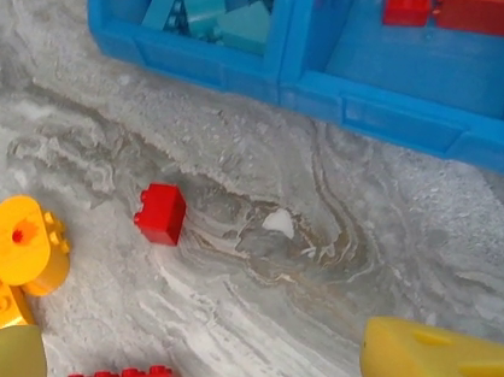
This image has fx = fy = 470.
How far does the TCP still need to travel forward to reach the level of the red brick?
(A) 11.8 cm (B) 29.2 cm (C) 18.6 cm
C
Is the target, the red brick, left or right of where the fingers are?
(A) right (B) left
B
